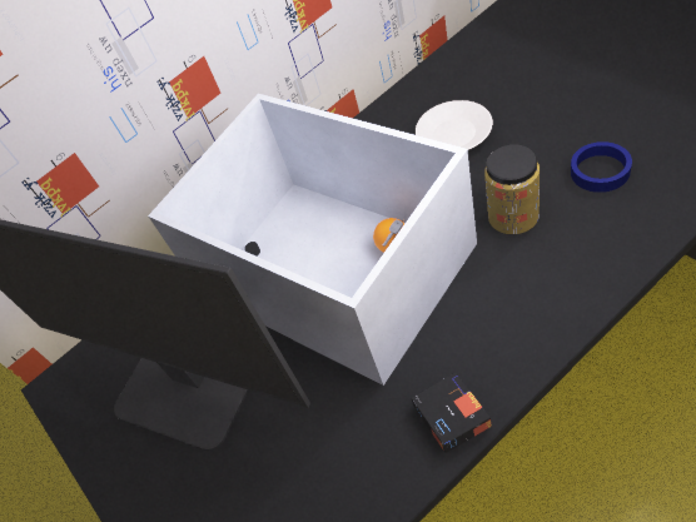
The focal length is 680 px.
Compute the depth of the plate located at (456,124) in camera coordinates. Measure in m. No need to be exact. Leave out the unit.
1.3

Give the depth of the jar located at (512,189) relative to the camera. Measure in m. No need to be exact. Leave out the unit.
1.1

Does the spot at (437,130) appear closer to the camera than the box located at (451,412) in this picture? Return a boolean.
False

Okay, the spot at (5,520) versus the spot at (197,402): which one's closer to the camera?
spot at (197,402)

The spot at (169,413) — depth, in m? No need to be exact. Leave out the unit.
1.1

